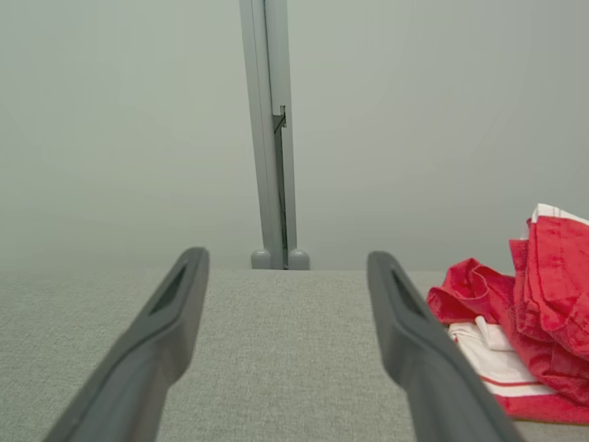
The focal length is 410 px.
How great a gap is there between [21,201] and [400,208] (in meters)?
0.717

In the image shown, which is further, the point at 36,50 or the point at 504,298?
the point at 36,50

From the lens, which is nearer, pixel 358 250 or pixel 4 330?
pixel 4 330

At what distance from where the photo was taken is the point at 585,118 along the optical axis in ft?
1.976

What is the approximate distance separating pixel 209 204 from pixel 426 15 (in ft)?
1.493

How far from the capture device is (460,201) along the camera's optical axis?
679 mm

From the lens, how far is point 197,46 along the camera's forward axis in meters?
0.629

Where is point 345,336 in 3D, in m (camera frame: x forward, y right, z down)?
(0.335, 0.043, 0.096)

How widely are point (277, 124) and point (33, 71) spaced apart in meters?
0.417

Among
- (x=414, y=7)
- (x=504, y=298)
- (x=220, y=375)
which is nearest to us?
(x=220, y=375)

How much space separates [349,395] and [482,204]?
0.508 meters

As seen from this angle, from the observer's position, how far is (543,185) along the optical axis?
2.135 feet

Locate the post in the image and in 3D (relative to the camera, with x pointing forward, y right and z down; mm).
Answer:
(263, 116), at (663, -50, -171)

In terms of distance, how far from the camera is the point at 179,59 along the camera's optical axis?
0.640 metres

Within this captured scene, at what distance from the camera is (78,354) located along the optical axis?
32.5cm

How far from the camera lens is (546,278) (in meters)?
0.292

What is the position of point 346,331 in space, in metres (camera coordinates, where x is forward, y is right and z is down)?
(0.342, 0.044, 0.094)

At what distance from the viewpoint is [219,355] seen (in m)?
0.318
